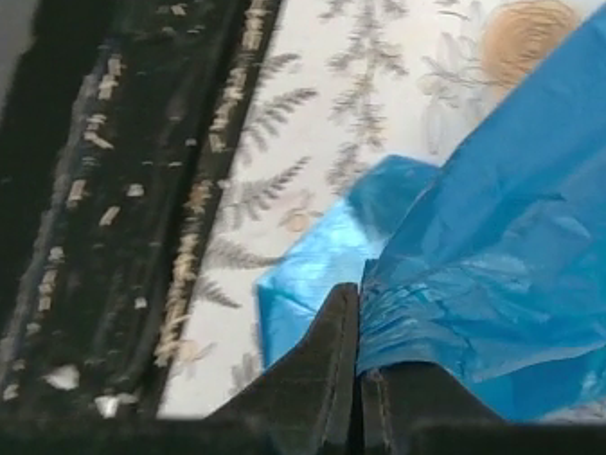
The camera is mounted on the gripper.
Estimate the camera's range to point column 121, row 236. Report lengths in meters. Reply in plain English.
From the viewpoint of this photo, point column 121, row 236 is 0.34 meters away.

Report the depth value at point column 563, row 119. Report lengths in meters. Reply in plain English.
Seen from the camera, point column 563, row 119 lies at a depth of 0.16 meters.

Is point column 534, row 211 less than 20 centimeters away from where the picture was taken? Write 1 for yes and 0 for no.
1

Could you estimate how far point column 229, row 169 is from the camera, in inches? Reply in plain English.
The estimated depth of point column 229, row 169 from the camera is 12 inches.

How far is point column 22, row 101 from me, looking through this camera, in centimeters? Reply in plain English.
Point column 22, row 101 sits 37 centimeters from the camera.

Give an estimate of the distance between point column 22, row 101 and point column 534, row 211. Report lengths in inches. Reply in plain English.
Measured point to point, point column 22, row 101 and point column 534, row 211 are 12 inches apart.

